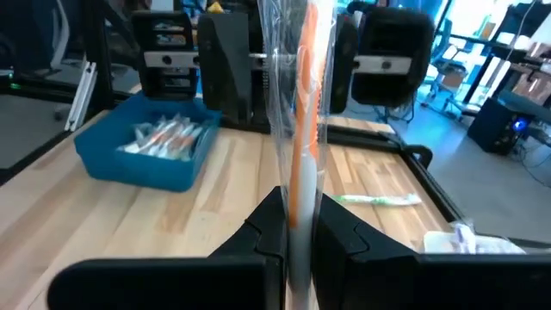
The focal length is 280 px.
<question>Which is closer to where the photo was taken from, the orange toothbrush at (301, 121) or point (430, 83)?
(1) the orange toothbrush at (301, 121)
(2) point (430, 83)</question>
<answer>1</answer>
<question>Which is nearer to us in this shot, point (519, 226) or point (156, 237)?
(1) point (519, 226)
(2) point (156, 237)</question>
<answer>2</answer>
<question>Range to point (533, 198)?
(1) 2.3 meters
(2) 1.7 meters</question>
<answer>1</answer>
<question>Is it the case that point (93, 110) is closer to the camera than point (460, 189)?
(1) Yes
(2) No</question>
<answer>1</answer>
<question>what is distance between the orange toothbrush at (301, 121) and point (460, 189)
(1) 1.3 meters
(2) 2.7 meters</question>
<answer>2</answer>
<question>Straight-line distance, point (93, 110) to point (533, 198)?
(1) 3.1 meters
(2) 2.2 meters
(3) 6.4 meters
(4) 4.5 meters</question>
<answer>1</answer>
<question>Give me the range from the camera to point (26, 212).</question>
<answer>0.4 meters</answer>
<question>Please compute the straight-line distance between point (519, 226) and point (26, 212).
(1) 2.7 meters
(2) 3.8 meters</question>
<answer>1</answer>
